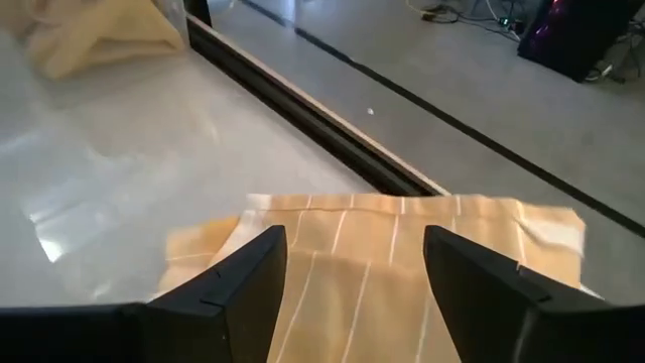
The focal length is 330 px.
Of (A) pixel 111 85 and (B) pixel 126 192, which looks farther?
(A) pixel 111 85

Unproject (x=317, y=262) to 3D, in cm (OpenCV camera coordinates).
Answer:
(-0.6, 4.3, 17.4)

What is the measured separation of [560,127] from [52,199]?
219.8cm

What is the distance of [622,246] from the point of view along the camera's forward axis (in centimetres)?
133.8

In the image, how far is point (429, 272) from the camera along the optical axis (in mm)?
101

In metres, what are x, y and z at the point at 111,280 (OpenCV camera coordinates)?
(-0.135, 0.061, 0.201)

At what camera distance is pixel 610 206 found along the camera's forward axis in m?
1.471

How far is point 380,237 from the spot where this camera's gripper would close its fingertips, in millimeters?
73

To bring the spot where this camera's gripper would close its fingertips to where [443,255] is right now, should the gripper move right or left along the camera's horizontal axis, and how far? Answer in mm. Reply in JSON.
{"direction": "right", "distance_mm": 21}

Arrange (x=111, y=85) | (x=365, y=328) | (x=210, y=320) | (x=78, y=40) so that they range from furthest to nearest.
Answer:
(x=111, y=85) > (x=78, y=40) > (x=365, y=328) > (x=210, y=320)

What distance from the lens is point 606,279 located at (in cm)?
123.4

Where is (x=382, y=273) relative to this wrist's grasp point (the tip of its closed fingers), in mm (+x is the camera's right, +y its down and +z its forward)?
(16, 27, 55)

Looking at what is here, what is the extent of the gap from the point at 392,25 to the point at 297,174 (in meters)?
2.493

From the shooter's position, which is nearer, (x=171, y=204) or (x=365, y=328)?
(x=365, y=328)

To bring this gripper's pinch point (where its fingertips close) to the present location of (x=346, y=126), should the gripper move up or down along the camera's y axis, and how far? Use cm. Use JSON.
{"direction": "up", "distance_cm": 6.7}

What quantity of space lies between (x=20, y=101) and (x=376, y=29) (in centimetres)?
237.3

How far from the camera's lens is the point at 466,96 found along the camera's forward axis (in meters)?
1.907

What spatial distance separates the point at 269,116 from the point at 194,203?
115 millimetres

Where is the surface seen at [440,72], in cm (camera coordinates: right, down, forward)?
(70.0, -68.9, 205.4)

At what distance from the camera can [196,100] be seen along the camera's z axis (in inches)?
12.64

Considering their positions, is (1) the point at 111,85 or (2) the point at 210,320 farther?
(1) the point at 111,85

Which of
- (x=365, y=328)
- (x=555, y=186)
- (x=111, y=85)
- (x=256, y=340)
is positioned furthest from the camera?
(x=555, y=186)

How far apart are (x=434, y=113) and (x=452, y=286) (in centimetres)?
181.8

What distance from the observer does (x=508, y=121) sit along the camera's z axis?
1.800 metres

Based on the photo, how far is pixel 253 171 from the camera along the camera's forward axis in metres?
0.268

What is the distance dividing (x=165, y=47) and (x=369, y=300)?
332mm

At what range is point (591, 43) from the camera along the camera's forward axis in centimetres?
203.5
